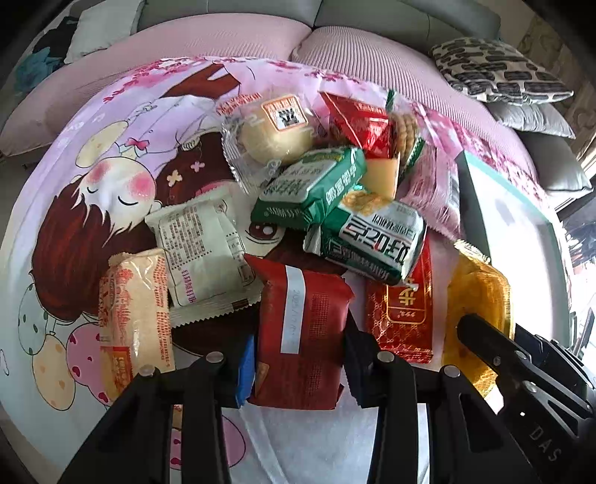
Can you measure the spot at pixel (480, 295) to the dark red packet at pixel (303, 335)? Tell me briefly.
About 0.105 meters, straight-line.

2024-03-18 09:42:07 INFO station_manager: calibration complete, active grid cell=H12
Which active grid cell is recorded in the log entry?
H12

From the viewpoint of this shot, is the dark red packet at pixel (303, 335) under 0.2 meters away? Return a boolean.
True

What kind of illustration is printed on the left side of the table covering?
A cartoon girl

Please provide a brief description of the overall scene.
An assortment of wrapped items in various colours is gathered on a round surface with a cartoon-printed covering. Black gripper fingers extend into view from the bottom edge. Upholstered seating with several cushions is visible in the background.

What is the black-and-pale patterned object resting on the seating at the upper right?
It is a cushion.

